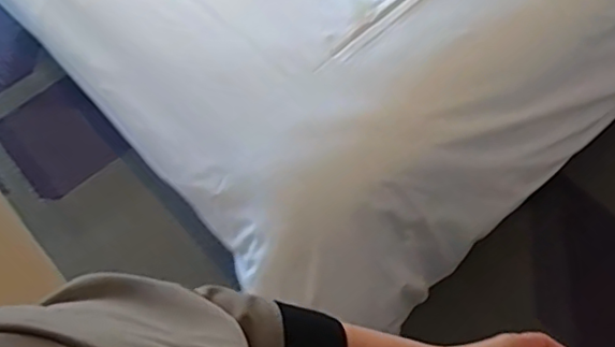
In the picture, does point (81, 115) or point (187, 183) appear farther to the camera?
point (81, 115)

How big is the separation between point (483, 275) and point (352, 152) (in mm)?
757

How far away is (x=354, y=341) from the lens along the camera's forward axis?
0.455 metres

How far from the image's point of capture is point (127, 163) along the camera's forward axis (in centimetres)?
190.0

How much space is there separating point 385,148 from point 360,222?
12.4cm

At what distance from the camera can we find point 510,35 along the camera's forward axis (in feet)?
3.131

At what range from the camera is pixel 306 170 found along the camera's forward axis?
37.03 inches

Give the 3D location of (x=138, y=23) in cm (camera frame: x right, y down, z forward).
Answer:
(-27.4, -25.5, 123.7)

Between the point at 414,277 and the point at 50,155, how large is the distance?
1.358m

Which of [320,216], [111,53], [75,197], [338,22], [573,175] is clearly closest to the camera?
[320,216]

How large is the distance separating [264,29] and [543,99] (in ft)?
1.523

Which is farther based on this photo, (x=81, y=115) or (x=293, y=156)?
(x=81, y=115)

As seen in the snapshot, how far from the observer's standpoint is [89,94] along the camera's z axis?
4.181 ft

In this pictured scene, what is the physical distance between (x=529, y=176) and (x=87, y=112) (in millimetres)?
1414

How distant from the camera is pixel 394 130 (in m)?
0.941

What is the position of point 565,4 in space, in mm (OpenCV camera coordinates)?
(414, -274, 974)

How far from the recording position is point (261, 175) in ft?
3.190

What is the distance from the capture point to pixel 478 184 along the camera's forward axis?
3.343 ft

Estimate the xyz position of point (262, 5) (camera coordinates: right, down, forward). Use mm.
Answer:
(-60, -269, 1109)

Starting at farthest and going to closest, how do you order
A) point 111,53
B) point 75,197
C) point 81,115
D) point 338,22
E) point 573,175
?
point 81,115 → point 75,197 → point 573,175 → point 111,53 → point 338,22

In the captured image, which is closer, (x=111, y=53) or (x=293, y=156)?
(x=293, y=156)

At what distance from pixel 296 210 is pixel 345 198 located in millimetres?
73

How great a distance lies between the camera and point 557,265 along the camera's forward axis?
148.5 centimetres
